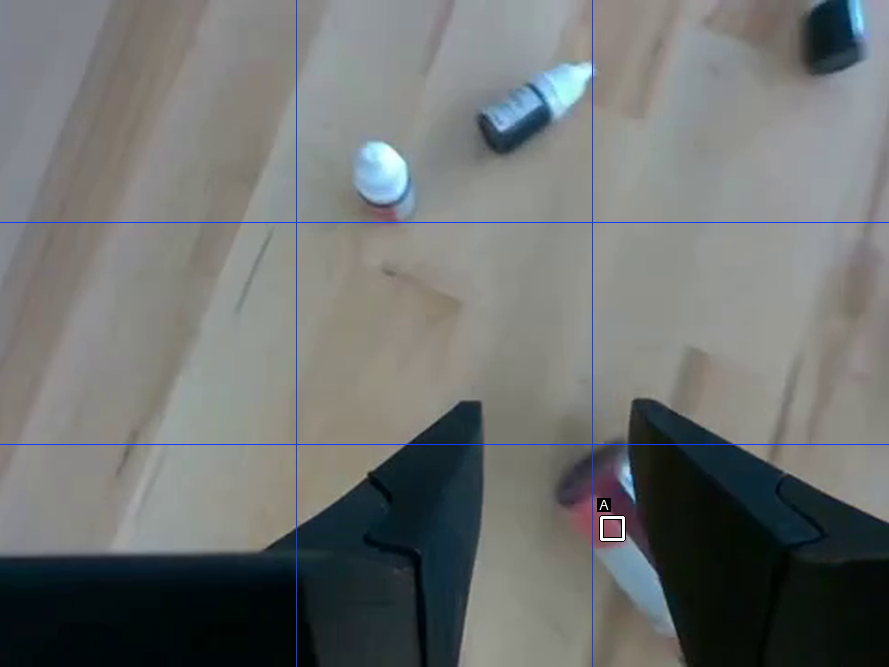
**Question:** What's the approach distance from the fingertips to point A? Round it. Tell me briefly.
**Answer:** Still 6 centimeters.

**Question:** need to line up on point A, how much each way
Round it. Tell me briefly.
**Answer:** The move is 2 centimeters to the right and 7 centimeters down.

